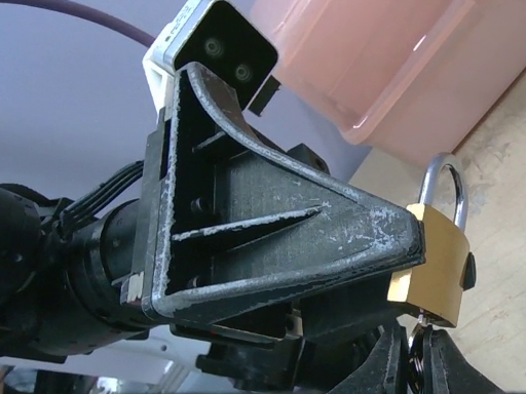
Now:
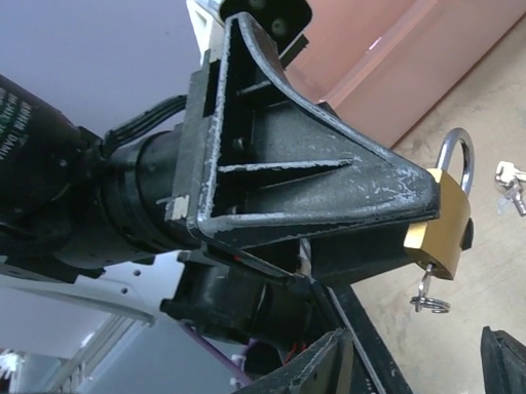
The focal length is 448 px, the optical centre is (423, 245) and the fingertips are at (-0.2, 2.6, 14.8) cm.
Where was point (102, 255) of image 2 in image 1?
[83, 341]
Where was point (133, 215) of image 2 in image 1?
[103, 296]
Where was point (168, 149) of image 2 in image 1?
[132, 219]
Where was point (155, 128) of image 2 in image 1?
[117, 199]
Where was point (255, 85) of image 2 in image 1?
[210, 138]
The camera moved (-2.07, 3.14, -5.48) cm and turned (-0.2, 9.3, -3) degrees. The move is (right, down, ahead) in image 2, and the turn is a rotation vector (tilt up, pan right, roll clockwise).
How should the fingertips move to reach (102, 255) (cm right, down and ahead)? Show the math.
Same point in image 1: (83, 341)
Lens distortion: small
Corrected for the turn = (83, 341) rotated by (0.2, -9.3, 3) degrees = (-54, 332)
Parallax in x = -54 - 102 = -156 px
Pixels from centre = -54 - 423 = -477 px
Depth = (focal length * move right - pixels from centre * move ahead) / parallax = (448 * (-2.07) - (-477) * (-5.48)) / (-156) = (-927.36 - 2613.96) / (-156) = -3541.32 / (-156) = 22.7 cm
Right of the camera ≈ -16.5 cm
Down from the camera ≈ 0.6 cm
From the fingertips = (right, down, depth) - fingertips = (-16.5, 0.6, 22.7) - (-0.2, 2.6, 14.8) = (-16.3, -2.0, 7.9) cm
Between the fingers? no
